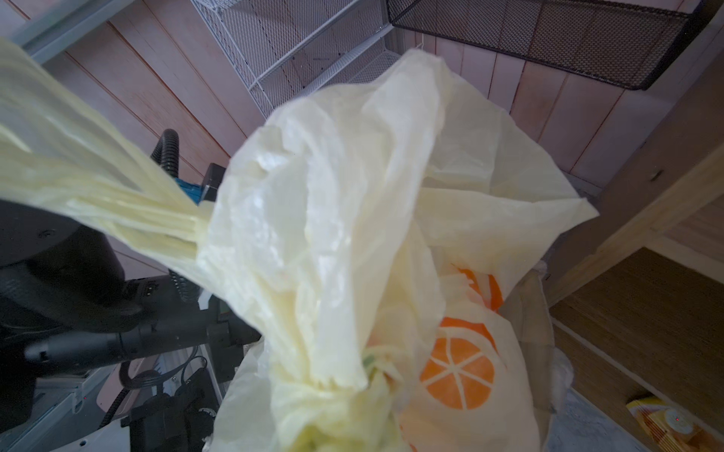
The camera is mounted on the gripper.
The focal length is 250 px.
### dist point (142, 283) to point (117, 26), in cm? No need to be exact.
36 cm

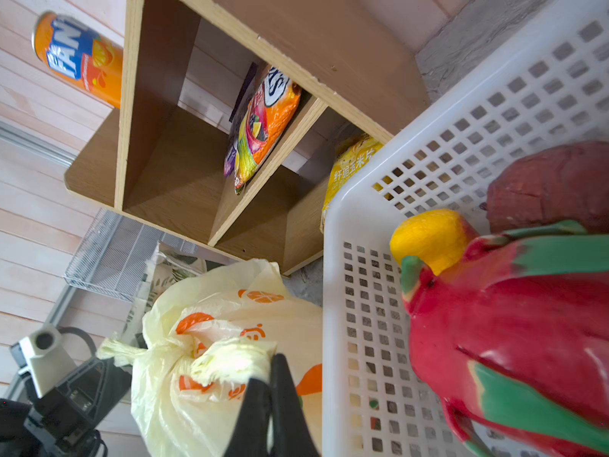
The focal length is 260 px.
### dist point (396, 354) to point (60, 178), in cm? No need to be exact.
105 cm

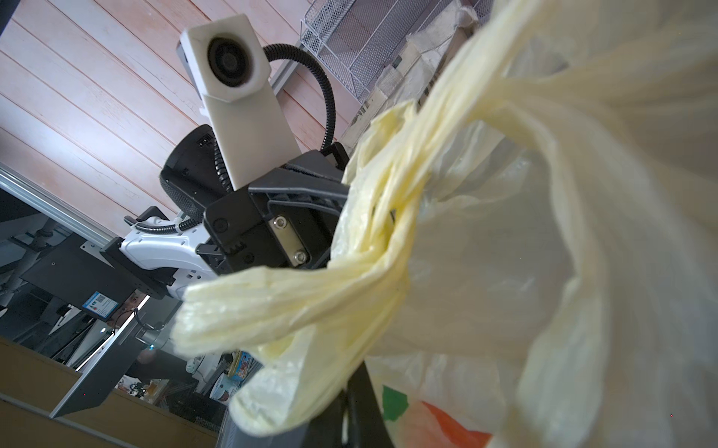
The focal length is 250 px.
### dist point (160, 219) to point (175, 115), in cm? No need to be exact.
37 cm

